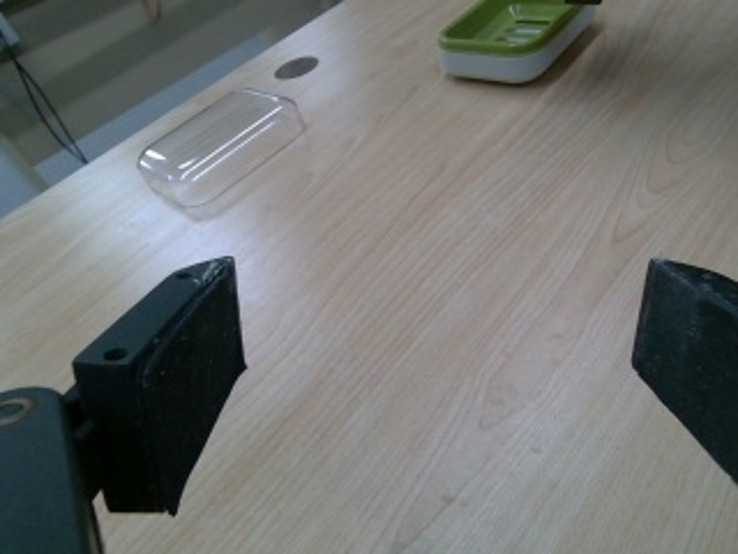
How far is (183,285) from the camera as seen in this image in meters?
0.087

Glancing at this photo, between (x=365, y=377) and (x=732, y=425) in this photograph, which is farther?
(x=365, y=377)

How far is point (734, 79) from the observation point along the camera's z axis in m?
0.329

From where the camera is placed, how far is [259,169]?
1.361ft

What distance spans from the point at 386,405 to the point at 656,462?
0.115m

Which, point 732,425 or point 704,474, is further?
point 704,474

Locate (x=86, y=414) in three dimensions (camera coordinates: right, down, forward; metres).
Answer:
(-0.038, 0.018, 0.068)

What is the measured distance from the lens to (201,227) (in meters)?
0.382

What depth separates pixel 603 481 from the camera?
7.51 inches

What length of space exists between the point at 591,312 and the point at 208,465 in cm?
20.0

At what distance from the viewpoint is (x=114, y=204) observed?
441 millimetres

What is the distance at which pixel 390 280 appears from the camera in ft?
0.960

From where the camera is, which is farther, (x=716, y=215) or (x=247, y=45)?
(x=247, y=45)

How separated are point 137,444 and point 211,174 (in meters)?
0.370

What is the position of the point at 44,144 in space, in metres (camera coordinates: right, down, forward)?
(-1.117, -0.458, 1.759)

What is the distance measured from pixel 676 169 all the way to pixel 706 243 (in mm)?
62

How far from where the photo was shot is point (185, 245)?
1.220 feet
